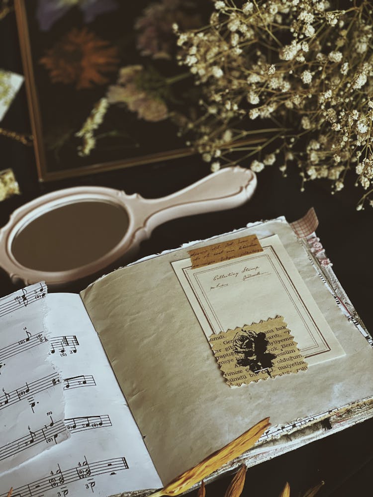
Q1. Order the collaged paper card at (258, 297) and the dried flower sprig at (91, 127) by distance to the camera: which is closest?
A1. collaged paper card

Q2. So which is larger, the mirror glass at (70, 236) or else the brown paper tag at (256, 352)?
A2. mirror glass

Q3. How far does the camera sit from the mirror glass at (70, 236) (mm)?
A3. 611

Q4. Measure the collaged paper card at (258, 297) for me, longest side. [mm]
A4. 127

